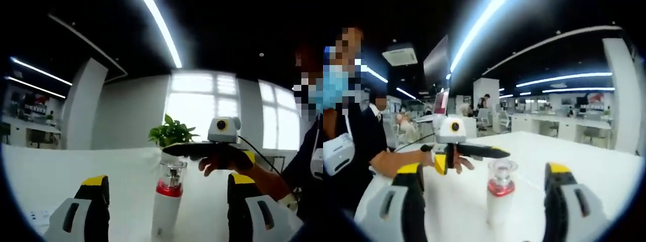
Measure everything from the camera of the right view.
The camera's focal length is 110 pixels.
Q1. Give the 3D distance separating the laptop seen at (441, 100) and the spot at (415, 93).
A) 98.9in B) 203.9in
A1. B

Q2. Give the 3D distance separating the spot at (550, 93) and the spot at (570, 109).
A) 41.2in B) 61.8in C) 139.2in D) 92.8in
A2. B

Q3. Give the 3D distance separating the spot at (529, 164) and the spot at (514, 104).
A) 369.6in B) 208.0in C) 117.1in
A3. B

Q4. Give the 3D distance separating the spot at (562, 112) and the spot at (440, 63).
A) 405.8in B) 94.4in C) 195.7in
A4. C

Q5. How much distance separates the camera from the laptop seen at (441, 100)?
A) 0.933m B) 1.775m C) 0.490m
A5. A

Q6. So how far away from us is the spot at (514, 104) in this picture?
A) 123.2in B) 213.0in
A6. B

